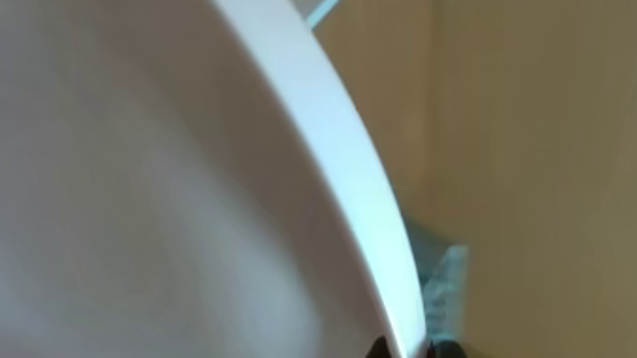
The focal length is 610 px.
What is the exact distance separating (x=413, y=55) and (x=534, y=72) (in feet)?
0.466

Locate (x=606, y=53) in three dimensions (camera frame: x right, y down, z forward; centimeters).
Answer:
(29.7, -13.0, 58.5)

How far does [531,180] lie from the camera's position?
80.3 centimetres

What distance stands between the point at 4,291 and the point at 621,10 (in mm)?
559

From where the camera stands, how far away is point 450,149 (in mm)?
866

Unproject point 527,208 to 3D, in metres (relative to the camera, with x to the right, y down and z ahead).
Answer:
(0.303, 0.044, 0.847)

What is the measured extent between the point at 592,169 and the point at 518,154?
0.340 feet

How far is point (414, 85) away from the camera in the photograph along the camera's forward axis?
0.739 meters

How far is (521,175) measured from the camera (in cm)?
80.5

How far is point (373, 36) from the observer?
59.8 centimetres

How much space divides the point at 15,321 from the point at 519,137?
27.03 inches

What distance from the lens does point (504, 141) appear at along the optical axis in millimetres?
779

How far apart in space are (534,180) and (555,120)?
12.4 centimetres

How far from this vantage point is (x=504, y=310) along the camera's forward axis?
1090 millimetres

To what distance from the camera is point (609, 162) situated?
0.686 metres

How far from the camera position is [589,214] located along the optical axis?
0.771 metres

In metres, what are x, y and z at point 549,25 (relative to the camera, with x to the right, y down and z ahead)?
(0.244, -0.162, 0.605)

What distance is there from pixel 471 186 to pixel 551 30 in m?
0.335
